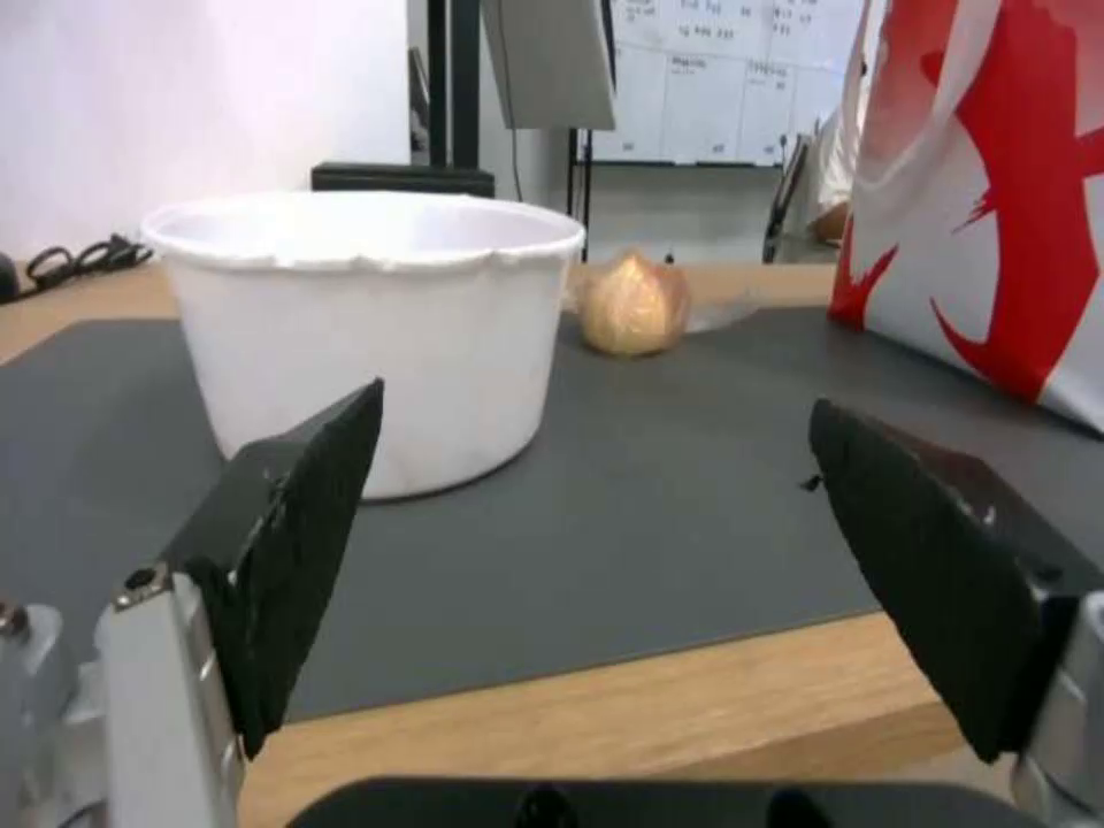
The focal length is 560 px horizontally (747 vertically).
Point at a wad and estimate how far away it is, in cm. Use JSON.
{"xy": [634, 305], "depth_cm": 44.6}
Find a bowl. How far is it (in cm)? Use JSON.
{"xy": [367, 335], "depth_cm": 23.1}
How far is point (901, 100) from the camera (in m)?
0.449
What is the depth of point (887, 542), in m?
0.102
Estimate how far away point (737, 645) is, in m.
0.211
